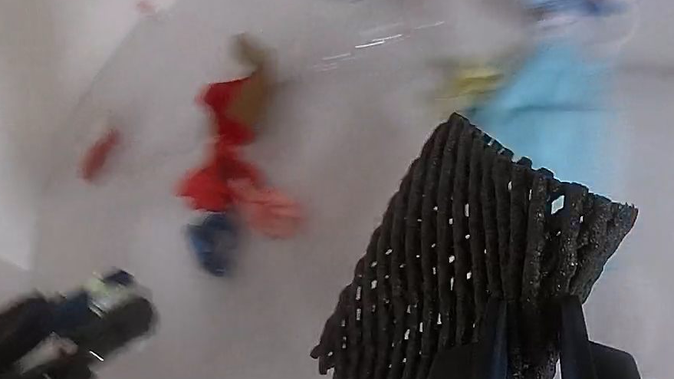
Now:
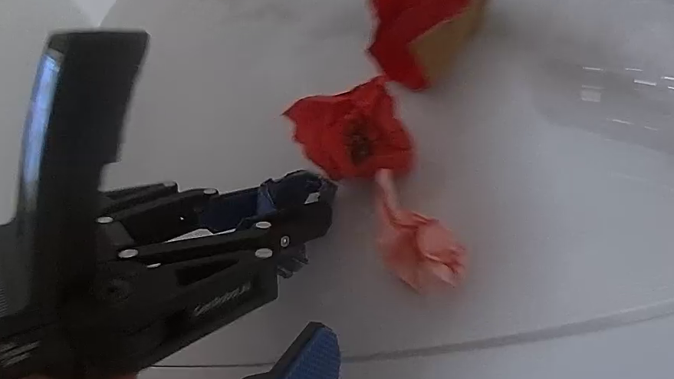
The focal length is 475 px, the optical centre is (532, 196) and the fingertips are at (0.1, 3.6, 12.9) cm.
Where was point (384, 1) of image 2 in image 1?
[209, 101]
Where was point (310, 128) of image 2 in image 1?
[198, 188]
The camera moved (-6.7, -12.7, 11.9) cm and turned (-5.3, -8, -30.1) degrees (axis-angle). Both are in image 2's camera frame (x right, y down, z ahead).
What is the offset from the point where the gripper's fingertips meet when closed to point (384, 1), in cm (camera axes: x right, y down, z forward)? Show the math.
Same point in image 1: (209, 101)
Lens distortion: too large to triangulate
Depth by eye ~ 23.3 cm
Right of the camera ~ -8.0 cm
Down from the camera ~ -10.6 cm
Offset = (right, down, depth) - fingertips = (-8.0, -10.6, 23.3) - (0.1, 3.6, 12.9) = (-8.1, -14.2, 10.4) cm
If I closed now, would that point be between the fingertips? no
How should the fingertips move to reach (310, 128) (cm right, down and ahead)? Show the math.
Same point in image 1: (198, 188)
Lens distortion: too large to triangulate
Depth by eye ~ 22.0 cm
Right of the camera ~ -11.2 cm
Down from the camera ~ -3.4 cm
Offset = (right, down, depth) - fingertips = (-11.2, -3.4, 22.0) - (0.1, 3.6, 12.9) = (-11.3, -7.0, 9.1) cm
If I closed now, would that point be between the fingertips? no
